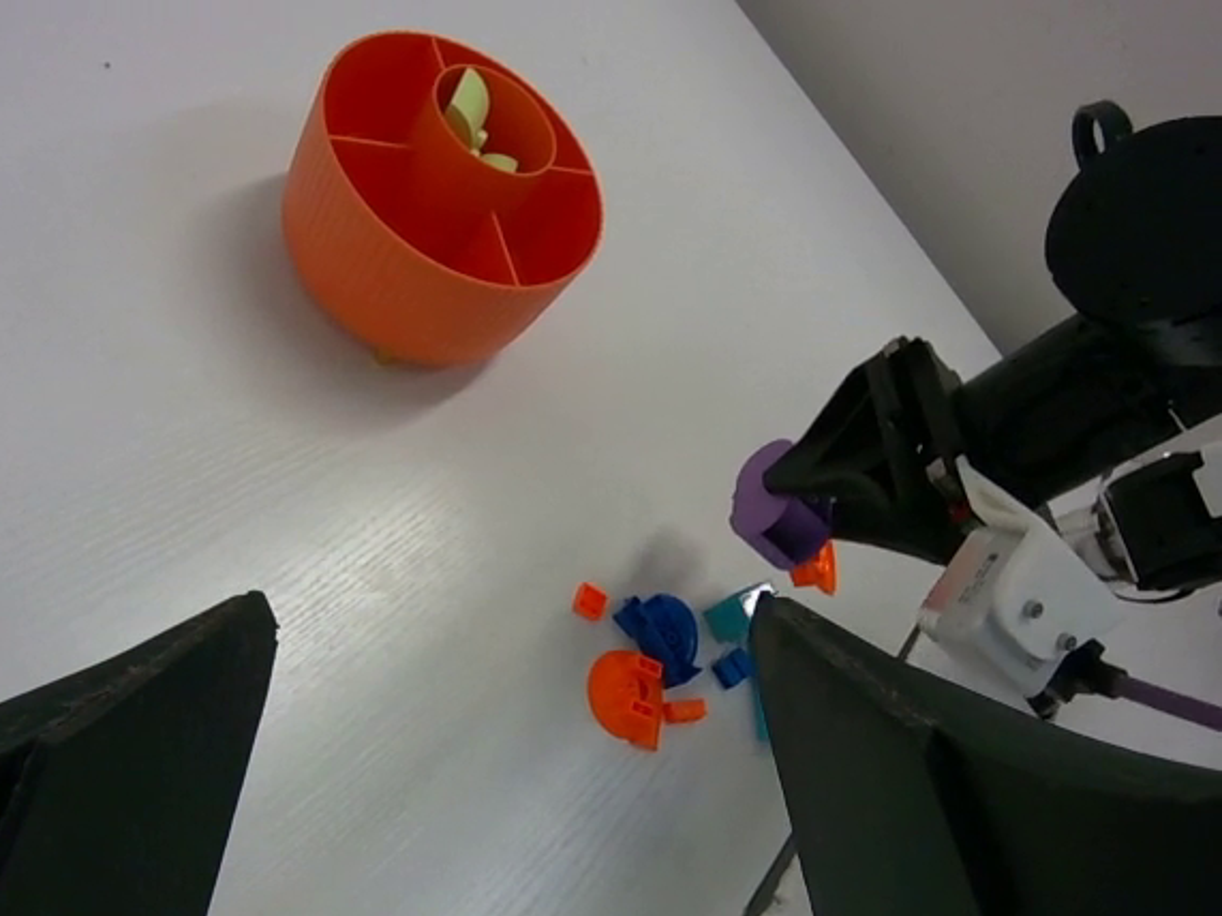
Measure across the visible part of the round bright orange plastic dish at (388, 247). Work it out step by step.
Real size ~ 14.6 cm
Edges: (317, 304), (534, 88)
Size in pixels = sqrt((534 - 317)**2 + (304 - 88)**2) = 306 px
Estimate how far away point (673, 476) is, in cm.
52.2
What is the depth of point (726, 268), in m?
0.63
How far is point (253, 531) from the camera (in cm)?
37.4
